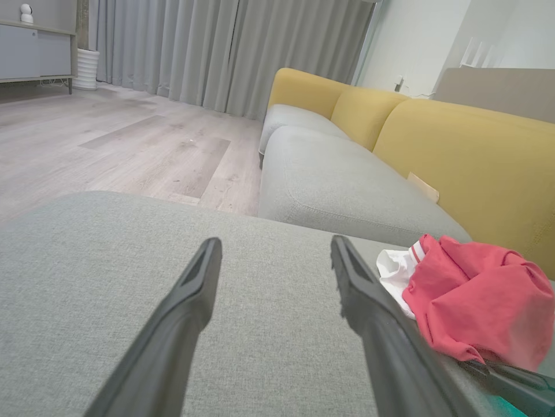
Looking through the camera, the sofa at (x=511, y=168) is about 77 cm away.
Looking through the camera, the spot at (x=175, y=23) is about 326 cm away.
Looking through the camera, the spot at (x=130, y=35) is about 328 cm away.
